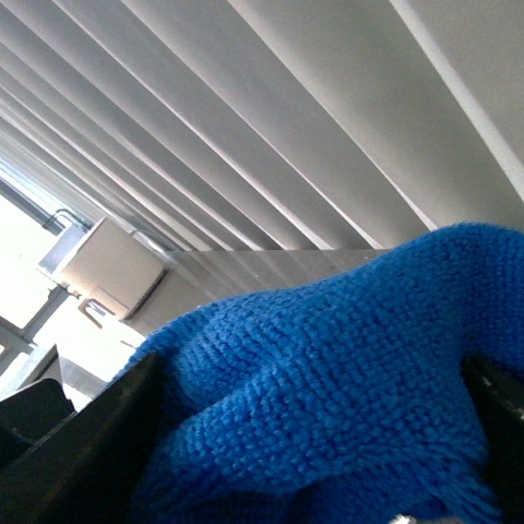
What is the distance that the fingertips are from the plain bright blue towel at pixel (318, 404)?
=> The fingertips are 3.1 centimeters from the plain bright blue towel at pixel (318, 404).
